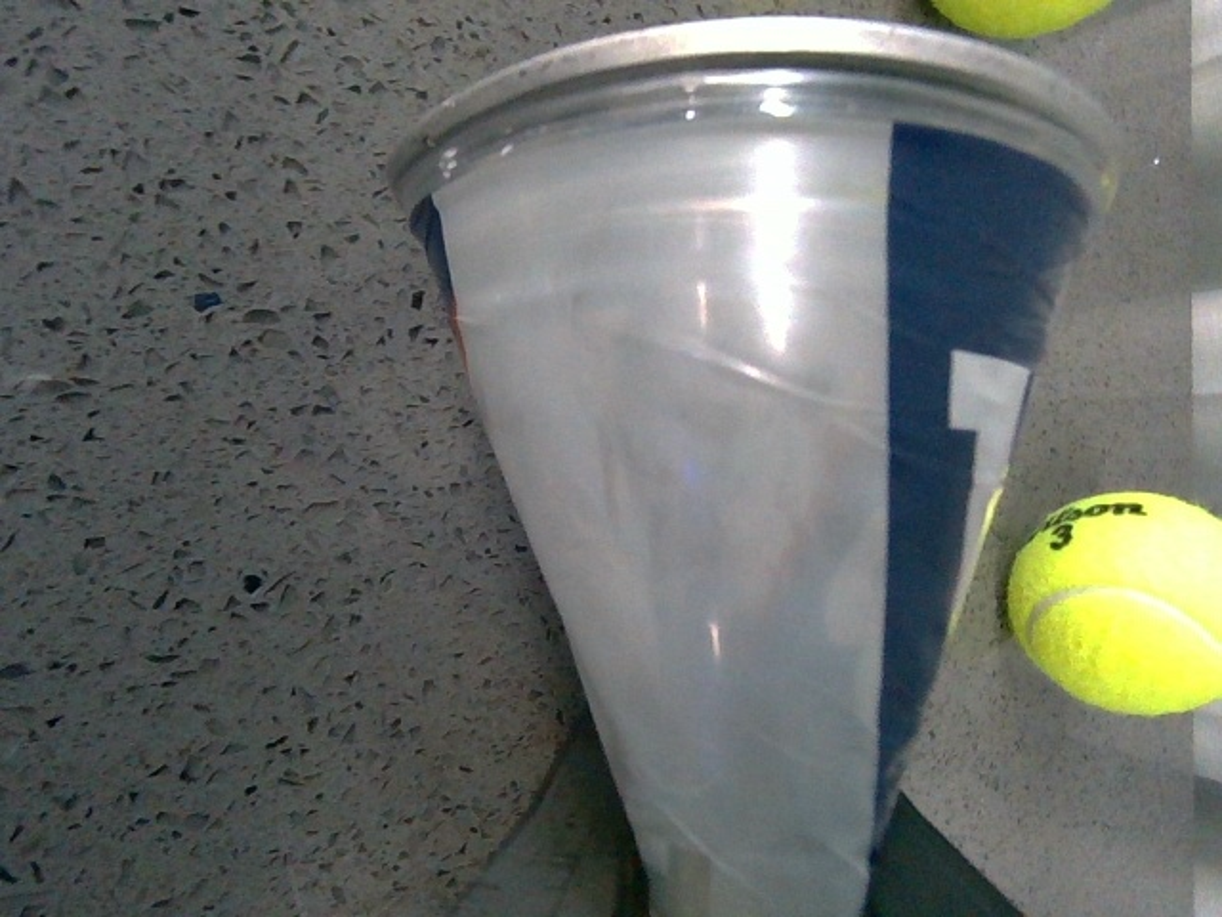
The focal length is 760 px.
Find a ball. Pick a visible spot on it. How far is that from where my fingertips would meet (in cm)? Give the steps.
Where the fingertips would meet: pixel (671, 638), depth ≈ 10.0 cm
Ball: pixel (1114, 593), depth ≈ 21.2 cm
Ahead = object depth - fingertip depth = 21.2 - 10.0 = 11.2 cm
Right of the fingertips ≈ 13.4 cm
Down from the fingertips ≈ 1.3 cm
Straight-line distance = √(ahead² + right² + down²) = √(11.2² + 13.4² + 1.3²) = 17.5 cm
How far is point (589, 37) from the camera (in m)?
0.147
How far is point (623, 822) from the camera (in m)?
0.064
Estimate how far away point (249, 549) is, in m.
0.113
